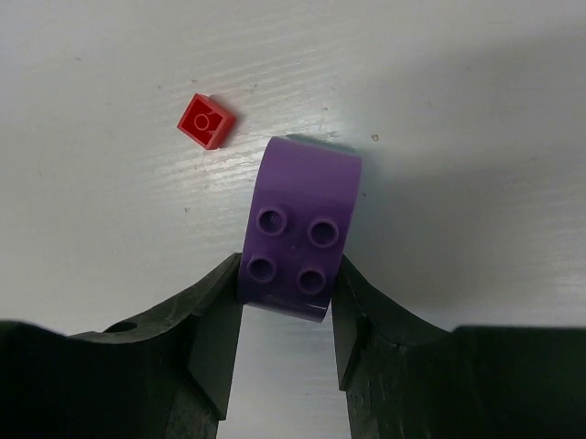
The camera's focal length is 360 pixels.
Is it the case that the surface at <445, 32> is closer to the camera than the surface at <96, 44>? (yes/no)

yes

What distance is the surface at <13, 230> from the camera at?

18.1 centimeters

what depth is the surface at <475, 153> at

13.4 centimeters

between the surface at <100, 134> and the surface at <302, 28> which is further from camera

the surface at <100, 134>

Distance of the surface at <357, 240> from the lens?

14.9 centimeters

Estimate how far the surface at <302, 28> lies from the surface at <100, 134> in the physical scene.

10.1 centimeters

